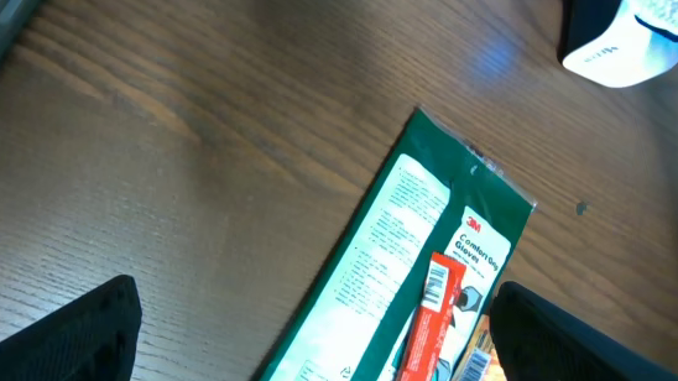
The way the orange-edged packet seen at column 446, row 270 must go, vertically in the frame, to land at the green packet seen at column 443, row 204 is up.
Direction to move the gripper sideways, toward the orange-edged packet seen at column 446, row 270: right.
Increasing the gripper's distance from the green packet seen at column 443, row 204 requires a lateral move to the left.
